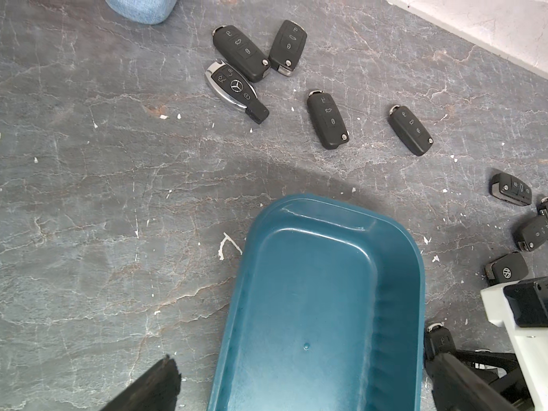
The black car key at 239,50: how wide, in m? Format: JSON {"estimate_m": 0.035}
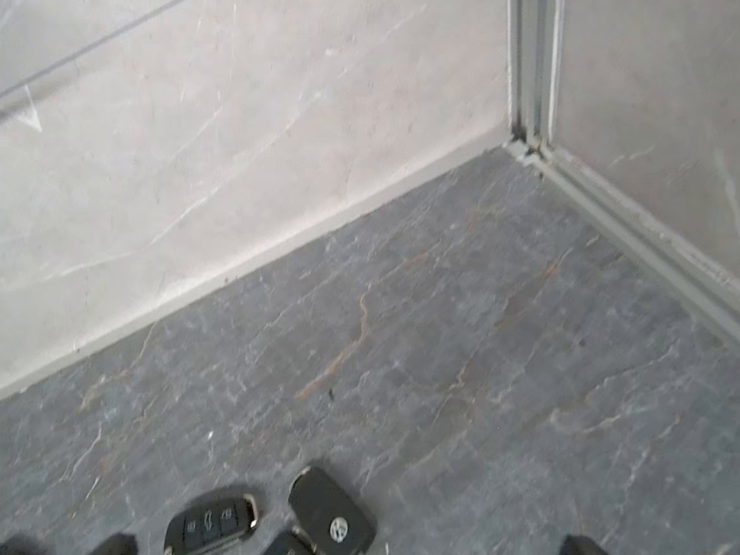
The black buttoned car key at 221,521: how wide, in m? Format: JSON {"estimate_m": 0.036}
